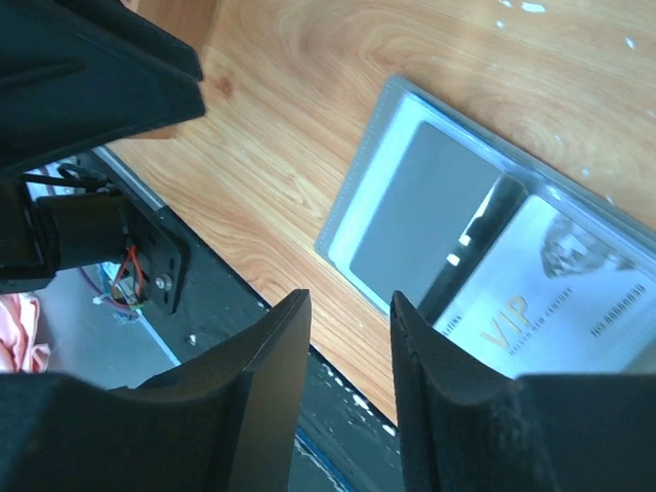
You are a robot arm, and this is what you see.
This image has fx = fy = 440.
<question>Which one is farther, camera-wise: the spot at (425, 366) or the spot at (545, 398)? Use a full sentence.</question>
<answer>Depth comparison of the spot at (425, 366) and the spot at (545, 398): the farther is the spot at (425, 366).</answer>
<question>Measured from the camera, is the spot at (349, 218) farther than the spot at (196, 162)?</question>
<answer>No.</answer>
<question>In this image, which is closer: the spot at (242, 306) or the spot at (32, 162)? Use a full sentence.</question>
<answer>Depth-wise, of the spot at (242, 306) and the spot at (32, 162), the nearer is the spot at (32, 162).</answer>
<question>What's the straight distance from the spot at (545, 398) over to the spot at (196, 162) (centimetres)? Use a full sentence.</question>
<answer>In the real scene, the spot at (545, 398) and the spot at (196, 162) are separated by 33.4 cm, point to point.</answer>
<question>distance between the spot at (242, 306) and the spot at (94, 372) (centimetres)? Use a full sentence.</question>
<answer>As the crow flies, the spot at (242, 306) to the spot at (94, 372) is 33.8 cm.</answer>
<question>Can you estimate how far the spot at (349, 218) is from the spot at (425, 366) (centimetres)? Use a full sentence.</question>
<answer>A straight line from the spot at (425, 366) to the spot at (349, 218) would be 15.0 cm long.</answer>
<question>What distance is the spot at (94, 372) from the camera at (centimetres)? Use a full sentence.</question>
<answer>The z-distance from the camera to the spot at (94, 372) is 55.7 cm.</answer>
